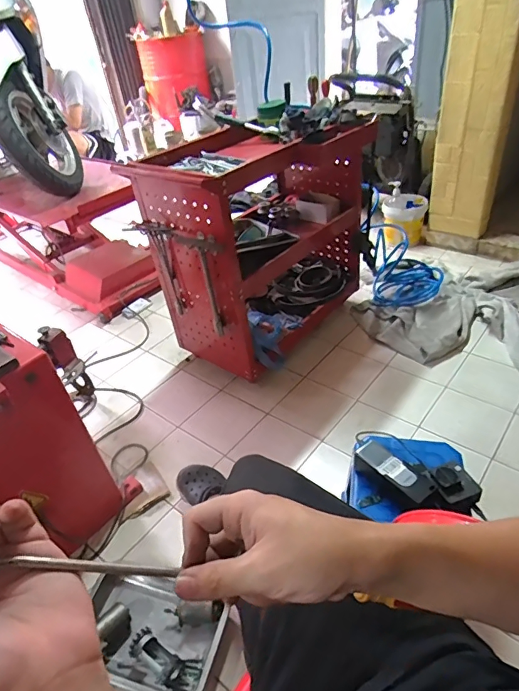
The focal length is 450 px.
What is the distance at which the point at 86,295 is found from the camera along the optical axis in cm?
209.6

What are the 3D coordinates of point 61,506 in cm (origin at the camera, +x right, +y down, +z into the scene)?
(-46.4, 37.6, 104.8)

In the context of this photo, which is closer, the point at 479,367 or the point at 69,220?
the point at 479,367

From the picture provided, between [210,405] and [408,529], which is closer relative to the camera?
[408,529]

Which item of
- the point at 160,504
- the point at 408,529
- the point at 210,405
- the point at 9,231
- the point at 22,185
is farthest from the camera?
the point at 9,231

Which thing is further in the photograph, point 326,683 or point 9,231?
point 9,231

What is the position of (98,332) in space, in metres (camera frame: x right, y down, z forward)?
(-0.721, -0.060, 2.008)

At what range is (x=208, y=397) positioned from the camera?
5.063 feet

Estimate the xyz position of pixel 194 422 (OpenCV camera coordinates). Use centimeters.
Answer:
(-21.1, 25.2, 145.8)

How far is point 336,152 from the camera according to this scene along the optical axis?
4.993ft

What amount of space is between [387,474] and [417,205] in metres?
1.826

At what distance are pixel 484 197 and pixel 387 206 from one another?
1.509 feet

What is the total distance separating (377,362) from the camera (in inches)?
63.24

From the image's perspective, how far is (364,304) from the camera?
75.47 inches

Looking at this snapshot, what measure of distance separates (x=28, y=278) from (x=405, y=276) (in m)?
2.001

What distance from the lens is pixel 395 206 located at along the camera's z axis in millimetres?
2343

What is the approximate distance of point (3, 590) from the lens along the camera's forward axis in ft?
0.785

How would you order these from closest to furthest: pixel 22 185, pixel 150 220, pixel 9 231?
1. pixel 150 220
2. pixel 22 185
3. pixel 9 231

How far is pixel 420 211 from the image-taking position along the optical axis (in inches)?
87.73

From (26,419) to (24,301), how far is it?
5.761ft

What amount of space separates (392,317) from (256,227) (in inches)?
24.90

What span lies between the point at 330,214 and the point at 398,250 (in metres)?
0.490

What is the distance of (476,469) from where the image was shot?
4.049ft
